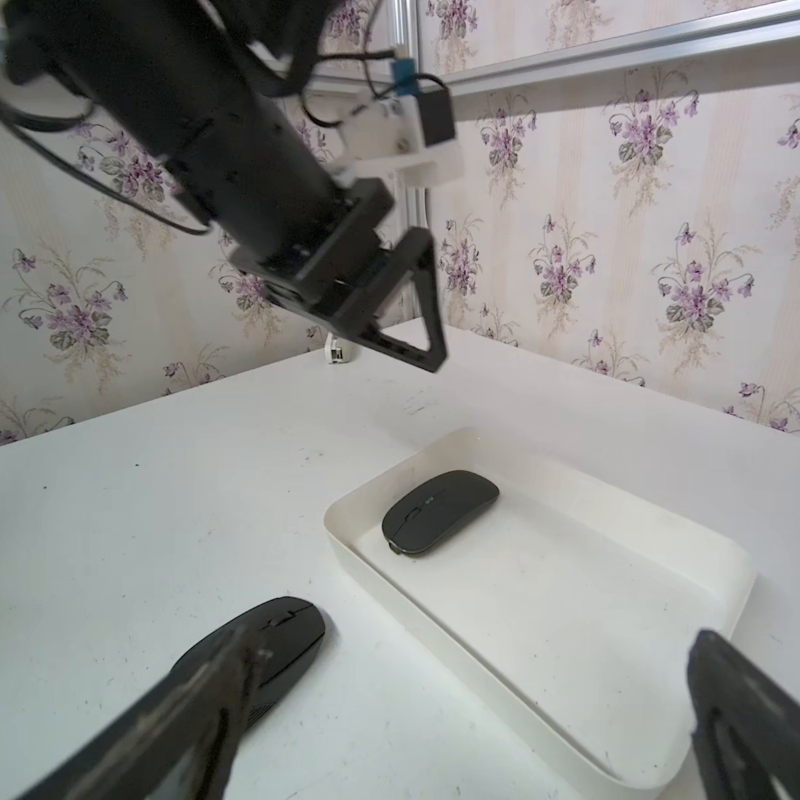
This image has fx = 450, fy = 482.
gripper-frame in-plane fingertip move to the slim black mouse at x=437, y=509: left: 2 centimeters and down: 16 centimeters
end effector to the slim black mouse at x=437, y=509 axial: 24 centimeters
